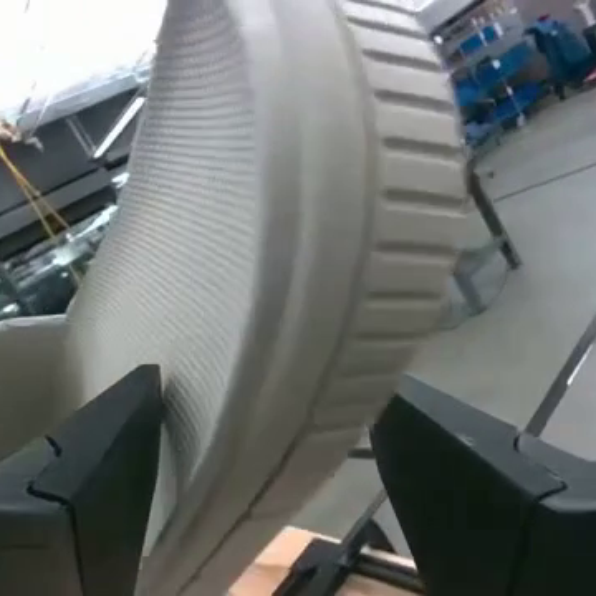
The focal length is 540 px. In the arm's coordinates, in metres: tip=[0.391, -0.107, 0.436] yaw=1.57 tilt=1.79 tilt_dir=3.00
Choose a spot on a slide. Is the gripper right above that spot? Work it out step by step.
Slide: at (262, 249)
Going straight down, the gripper lands at: (277, 383)
Gap right in the picture ≈ 0.010 m, ignoring height (the point only appears left of the landing spot because of the viewpoint)
Gap up in the picture ≈ -0.037 m, ignoring height (the point only appears above the landing spot because of the viewpoint)
Picture right, in the arm's axes = (cos(yaw), sin(yaw)) = (cos(1.57), sin(1.57)) = (0.001, 1.000)
Picture up, in the arm's axes = (-sin(yaw), cos(yaw)) = (-1.000, 0.001)
Move = gap right · picture right + gap up · picture up = 0.010 · (0.001, 1.000) + (-0.037) · (-1.000, 0.001) = (0.037, 0.010) m
Target = tip + move = (0.391, -0.107) + (0.037, 0.010) = (0.428, -0.097) m
Distance to move = √(0.037² + 0.010²) = 0.038 m
Lined up (within 0.02 m)? 0.038 ≥ 0.02, so no
